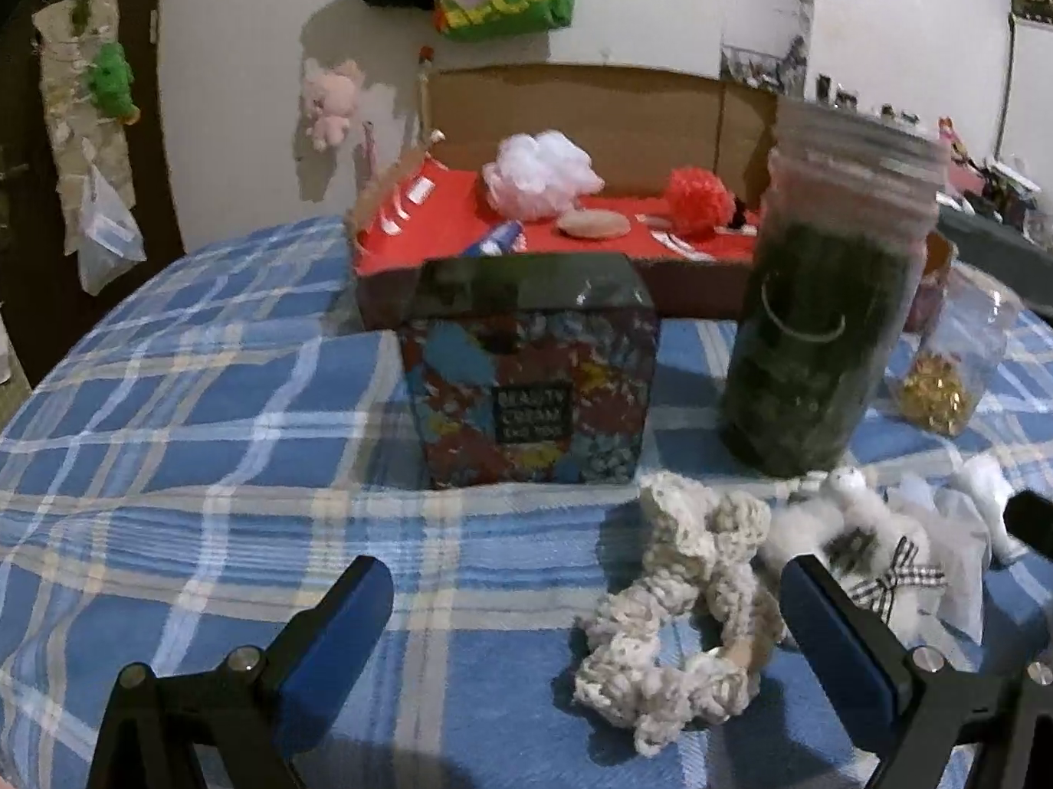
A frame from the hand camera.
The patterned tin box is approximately 68 millimetres in width.
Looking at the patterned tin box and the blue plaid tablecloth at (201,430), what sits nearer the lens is the patterned tin box.
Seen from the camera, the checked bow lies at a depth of 106 millimetres.
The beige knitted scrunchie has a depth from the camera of 118 millimetres.
